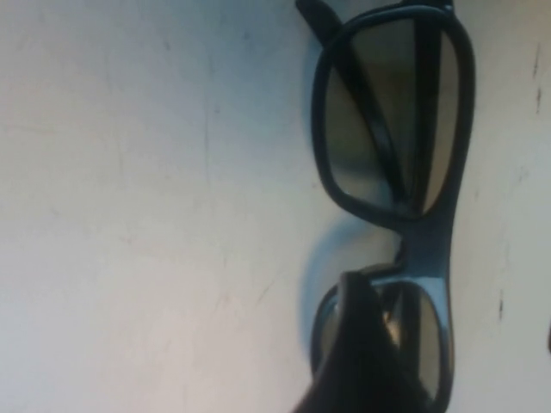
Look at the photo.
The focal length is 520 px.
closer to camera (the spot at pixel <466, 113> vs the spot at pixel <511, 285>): the spot at pixel <466, 113>
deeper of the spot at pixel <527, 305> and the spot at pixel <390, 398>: the spot at pixel <527, 305>
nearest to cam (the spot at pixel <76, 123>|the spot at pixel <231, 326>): the spot at pixel <76, 123>
